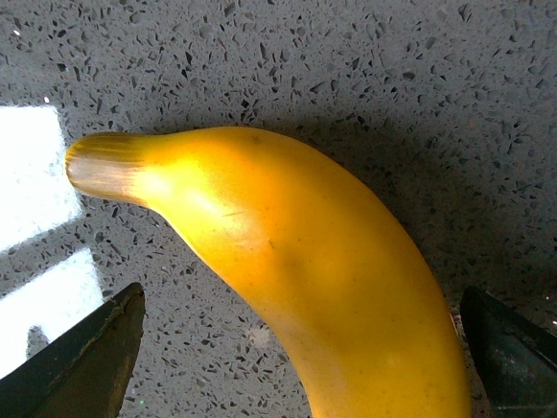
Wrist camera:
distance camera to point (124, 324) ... 8 cm
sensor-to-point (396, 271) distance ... 8 cm
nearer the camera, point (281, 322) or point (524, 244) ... Point (281, 322)
